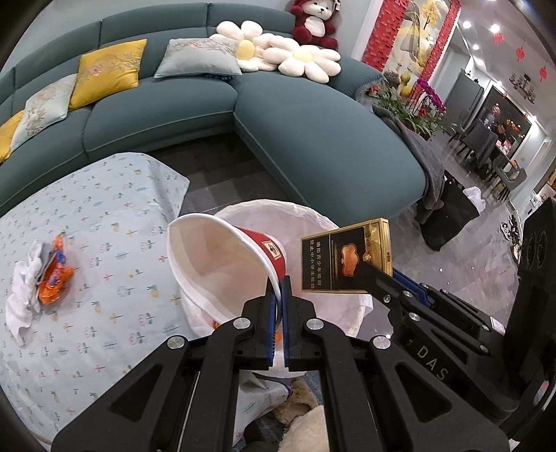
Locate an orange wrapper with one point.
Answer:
(56, 275)

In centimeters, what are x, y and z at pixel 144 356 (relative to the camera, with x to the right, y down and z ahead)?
(-16.1, 15.7, 18.4)

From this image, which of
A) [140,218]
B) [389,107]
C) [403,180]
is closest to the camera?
[140,218]

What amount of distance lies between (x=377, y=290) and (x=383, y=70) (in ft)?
7.04

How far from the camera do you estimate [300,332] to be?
0.258 feet

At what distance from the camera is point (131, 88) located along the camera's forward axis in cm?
65.3

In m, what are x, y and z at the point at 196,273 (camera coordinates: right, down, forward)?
(-0.060, 0.035, 0.146)

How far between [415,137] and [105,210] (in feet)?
3.69

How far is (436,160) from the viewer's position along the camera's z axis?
0.75 meters

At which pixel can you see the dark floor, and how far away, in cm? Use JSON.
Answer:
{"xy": [222, 163], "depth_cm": 106.5}

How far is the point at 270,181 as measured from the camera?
1.06 m

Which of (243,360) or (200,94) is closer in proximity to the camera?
(243,360)

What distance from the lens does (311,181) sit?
1.895ft

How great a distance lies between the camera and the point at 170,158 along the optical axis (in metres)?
1.01

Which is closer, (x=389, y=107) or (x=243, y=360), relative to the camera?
(x=243, y=360)

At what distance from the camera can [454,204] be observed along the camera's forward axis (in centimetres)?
87.2

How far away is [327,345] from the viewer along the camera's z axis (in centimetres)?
6.6

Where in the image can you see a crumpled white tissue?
[23,292]

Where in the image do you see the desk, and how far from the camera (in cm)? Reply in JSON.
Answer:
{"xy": [104, 216], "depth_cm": 27.8}

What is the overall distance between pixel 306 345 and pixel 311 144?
24.03 inches

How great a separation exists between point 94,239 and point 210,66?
3.034 feet
